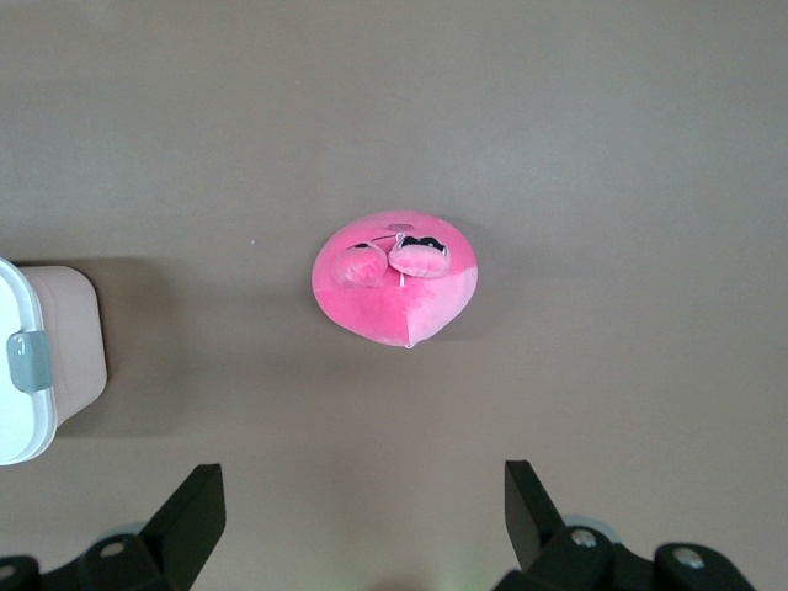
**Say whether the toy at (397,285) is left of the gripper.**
nope

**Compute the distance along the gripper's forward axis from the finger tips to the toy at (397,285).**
Approx. 31.2 centimetres.

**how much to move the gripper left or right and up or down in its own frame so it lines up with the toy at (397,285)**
1.4 centimetres right, then 3.6 centimetres up.

